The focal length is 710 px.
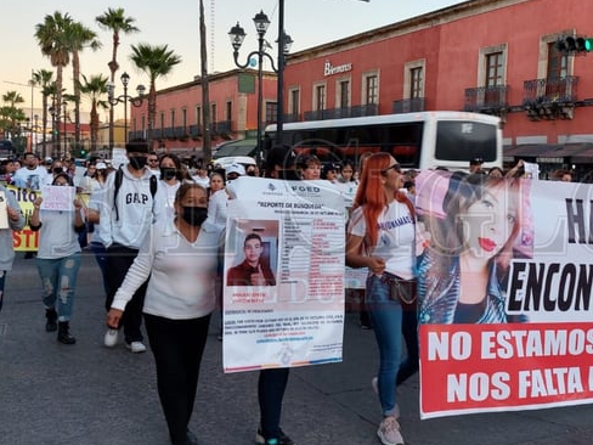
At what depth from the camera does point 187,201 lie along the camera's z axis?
12.4 ft

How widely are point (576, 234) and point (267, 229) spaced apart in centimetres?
209

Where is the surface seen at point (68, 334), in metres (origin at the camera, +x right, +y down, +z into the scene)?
(-2.03, 1.01, 6.54)

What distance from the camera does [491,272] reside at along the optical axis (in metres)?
4.20

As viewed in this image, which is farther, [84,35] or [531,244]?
[84,35]

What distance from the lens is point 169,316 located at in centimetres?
376

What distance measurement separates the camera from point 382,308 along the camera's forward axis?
4.02 metres

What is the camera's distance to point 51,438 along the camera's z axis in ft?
13.8

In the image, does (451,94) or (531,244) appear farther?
(451,94)

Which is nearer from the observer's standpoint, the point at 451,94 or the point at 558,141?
the point at 558,141

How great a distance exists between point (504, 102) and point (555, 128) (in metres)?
2.70

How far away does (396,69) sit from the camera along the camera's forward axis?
33818 millimetres

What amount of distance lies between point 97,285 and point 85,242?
1160 millimetres

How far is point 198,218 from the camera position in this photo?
3.82 meters

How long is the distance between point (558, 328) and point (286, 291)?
1.81m

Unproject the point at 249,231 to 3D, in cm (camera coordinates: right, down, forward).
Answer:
(-24, 5, 367)

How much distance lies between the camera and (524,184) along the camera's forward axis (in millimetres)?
4448

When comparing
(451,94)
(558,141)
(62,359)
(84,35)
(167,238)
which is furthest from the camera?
(84,35)

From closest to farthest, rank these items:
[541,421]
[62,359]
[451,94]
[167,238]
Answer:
[167,238], [541,421], [62,359], [451,94]

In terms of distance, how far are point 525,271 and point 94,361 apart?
3.53 metres

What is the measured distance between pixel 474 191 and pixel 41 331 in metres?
4.46

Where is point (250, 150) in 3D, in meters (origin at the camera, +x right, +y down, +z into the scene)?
(-1.93, -3.10, 30.64)

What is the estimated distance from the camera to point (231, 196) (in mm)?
4058
